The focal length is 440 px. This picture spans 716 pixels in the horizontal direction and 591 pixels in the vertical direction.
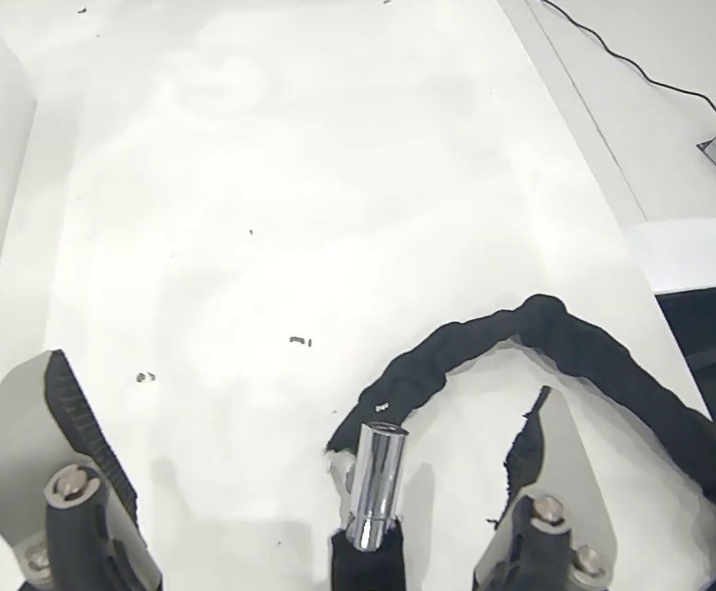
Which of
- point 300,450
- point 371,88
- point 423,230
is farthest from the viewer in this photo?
point 371,88

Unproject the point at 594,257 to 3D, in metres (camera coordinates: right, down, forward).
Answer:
(0.141, -0.022, 0.279)

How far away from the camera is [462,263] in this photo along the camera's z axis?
0.870 feet

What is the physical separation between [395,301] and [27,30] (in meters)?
0.377

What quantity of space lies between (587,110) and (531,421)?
1523 mm

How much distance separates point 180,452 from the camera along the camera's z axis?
0.187 m

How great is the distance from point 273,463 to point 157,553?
0.062 m

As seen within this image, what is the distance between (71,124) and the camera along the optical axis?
0.296 metres

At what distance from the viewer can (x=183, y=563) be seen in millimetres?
162

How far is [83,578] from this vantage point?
0.059 metres

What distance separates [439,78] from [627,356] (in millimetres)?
247

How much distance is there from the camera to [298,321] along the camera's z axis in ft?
0.761

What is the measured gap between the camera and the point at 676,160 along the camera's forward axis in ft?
4.341

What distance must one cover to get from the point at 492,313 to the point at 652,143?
1404 mm

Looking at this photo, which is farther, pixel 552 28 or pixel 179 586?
pixel 552 28

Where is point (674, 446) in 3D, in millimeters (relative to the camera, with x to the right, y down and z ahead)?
(151, 71, 207)

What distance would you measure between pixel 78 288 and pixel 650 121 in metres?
1.617

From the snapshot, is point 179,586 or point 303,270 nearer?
point 179,586

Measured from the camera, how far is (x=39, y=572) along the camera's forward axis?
6.4 cm

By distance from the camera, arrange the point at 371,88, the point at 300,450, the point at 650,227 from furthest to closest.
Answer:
1. the point at 650,227
2. the point at 371,88
3. the point at 300,450

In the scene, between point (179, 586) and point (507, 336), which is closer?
point (179, 586)

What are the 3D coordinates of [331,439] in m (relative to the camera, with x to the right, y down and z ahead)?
(-0.012, 0.067, 0.199)

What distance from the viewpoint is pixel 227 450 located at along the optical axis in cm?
19.1
